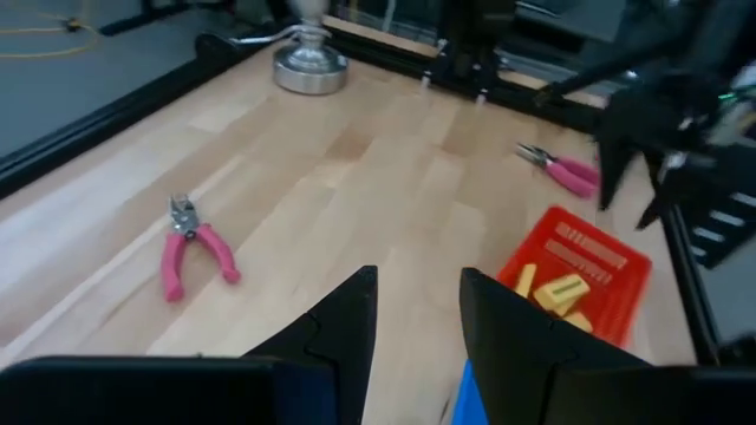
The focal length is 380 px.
Q1. Is the yellow eraser block located at (565,288) out of reach for the gripper fingertips if they can only go 60 centimeters in a straight line?
A1. No

Q2. Is the orange tray located at (568,248) sitting left or right of the pink handle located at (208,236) in the photo?
A2. Right

